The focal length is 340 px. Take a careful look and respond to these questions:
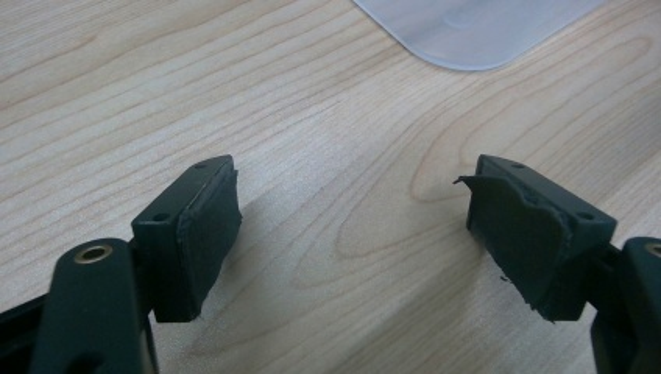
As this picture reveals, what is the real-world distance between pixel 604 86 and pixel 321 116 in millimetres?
111

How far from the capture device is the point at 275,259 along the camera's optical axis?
102 millimetres

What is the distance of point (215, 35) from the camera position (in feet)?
0.460

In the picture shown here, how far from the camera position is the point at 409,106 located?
0.126 meters

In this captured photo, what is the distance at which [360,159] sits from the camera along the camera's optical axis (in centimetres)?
11.6

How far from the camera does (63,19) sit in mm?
144

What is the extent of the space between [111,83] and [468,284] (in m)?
0.146

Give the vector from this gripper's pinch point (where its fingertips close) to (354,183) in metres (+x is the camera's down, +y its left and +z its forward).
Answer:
(-0.003, 0.002, 0.001)

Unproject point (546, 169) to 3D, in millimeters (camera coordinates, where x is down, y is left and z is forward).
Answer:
(-6, -74, 115)

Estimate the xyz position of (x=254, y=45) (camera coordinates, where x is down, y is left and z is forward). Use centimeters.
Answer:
(-5.8, 3.1, 13.8)

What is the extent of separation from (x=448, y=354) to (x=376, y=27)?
125 millimetres

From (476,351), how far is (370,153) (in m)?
0.067

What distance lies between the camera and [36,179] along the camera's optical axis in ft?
0.369

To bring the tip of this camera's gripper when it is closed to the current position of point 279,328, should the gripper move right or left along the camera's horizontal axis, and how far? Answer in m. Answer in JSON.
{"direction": "left", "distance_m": 0.024}

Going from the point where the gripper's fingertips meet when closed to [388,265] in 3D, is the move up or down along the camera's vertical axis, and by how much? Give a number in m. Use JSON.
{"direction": "down", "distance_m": 0.021}

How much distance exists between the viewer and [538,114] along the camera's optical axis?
12.5cm

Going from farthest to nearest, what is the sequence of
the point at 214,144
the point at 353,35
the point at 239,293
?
the point at 353,35, the point at 214,144, the point at 239,293

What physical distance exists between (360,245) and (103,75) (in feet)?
0.390

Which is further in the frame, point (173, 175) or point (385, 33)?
point (385, 33)

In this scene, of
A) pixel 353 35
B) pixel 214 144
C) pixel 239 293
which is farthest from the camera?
pixel 353 35

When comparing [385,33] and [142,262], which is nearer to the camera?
[142,262]

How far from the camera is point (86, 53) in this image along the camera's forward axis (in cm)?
13.6

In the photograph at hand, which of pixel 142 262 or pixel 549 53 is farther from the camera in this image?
pixel 549 53

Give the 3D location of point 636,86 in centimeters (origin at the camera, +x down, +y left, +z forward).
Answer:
(-3.9, -11.9, 13.1)

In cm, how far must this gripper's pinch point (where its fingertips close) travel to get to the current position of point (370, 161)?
1.2

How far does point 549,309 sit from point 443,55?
0.337ft

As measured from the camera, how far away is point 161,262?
0.066m
